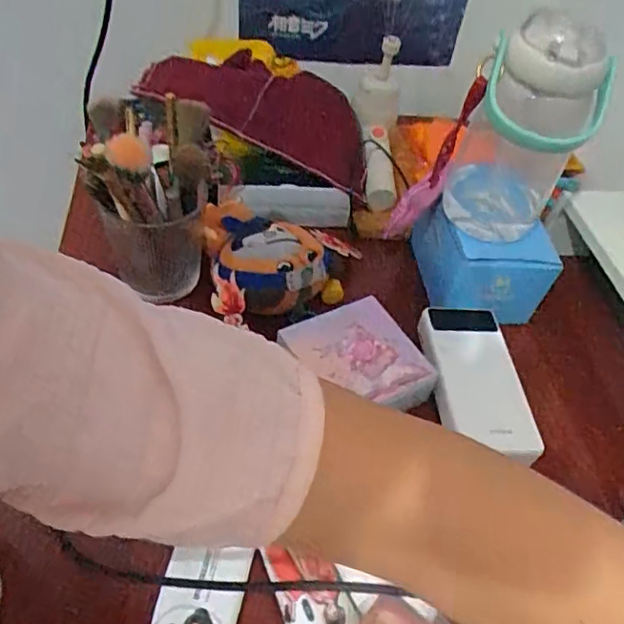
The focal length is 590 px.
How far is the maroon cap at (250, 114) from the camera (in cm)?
59.4
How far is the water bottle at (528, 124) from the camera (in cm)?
44.9
